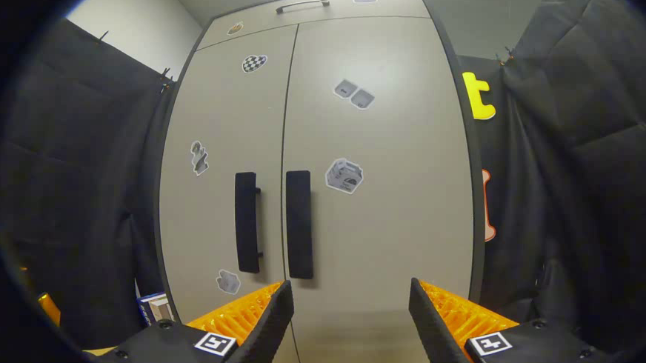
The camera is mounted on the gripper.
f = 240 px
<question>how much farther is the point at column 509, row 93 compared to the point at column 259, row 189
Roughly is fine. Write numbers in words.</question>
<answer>Thirty-four centimetres</answer>
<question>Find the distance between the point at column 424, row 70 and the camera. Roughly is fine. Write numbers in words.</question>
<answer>Twenty-nine centimetres</answer>
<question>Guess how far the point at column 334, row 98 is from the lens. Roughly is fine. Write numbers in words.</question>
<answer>Thirty-one centimetres</answer>
